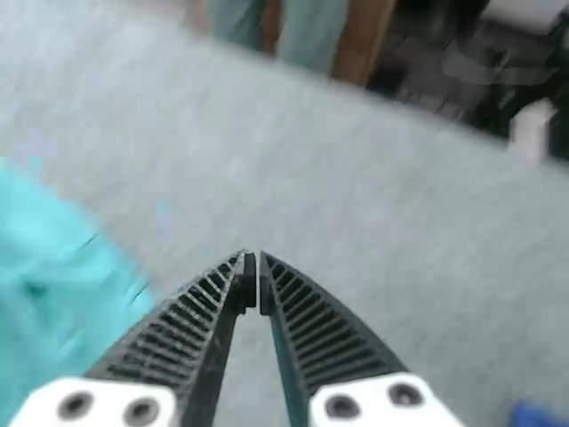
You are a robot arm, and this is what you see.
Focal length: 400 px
how about the teal shirt at (44,303), is it farther than 0.6 m from the camera
Yes or no? Answer: no
Which of pixel (293,174) and pixel (121,19) is at the front, depth-wise? Answer: pixel (293,174)
How much distance lies between the teal shirt at (44,303) and pixel (387,115), point to point in m? Leave out the unit. Answer: 0.282
Is pixel (490,397) more distant from the camera than 0.61 m? Yes or no? Answer: no
Depth reading at pixel (527,223) in m? Leave out the unit. Answer: 0.297
distance from camera to pixel (387,115) in m? Leave out the unit. Answer: 0.330
